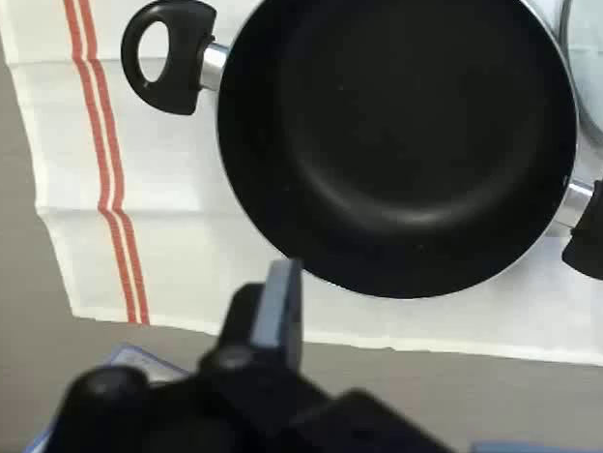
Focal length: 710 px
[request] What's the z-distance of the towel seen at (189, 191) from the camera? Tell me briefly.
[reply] Maybe 663 millimetres.
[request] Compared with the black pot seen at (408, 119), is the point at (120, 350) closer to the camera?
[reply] No.
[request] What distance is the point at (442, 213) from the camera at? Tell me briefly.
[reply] Depth: 598 millimetres.
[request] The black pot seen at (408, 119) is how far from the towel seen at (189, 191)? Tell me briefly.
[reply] ~217 millimetres
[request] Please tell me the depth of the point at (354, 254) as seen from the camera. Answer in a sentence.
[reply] I'd say 580 millimetres.
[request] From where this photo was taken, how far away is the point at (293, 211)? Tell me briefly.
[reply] Around 581 millimetres.
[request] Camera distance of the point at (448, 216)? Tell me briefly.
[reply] Depth: 596 millimetres.
